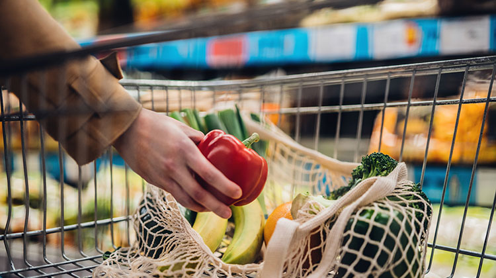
### Distance of the red bell pepper at (235, 165) relative to the banana at (246, 234)? Reply in plain English.
Straight-line distance, the banana at (246, 234) to the red bell pepper at (235, 165): 5.1 inches.

### In the real world, how wide is the red bell pepper at (235, 165)? Answer in a sentence.
For the red bell pepper at (235, 165), the width is 3.3 inches.

### What would you say the width of the banana at (246, 234) is? Answer in a sentence.
From the image, the width of the banana at (246, 234) is estimated at 1.5 inches.

### What's the 3D distance the orange fruit at (274, 218) to the broccoli floret at (367, 171)? Answer in a sentence.
A straight line from the orange fruit at (274, 218) to the broccoli floret at (367, 171) would be 5.1 inches long.

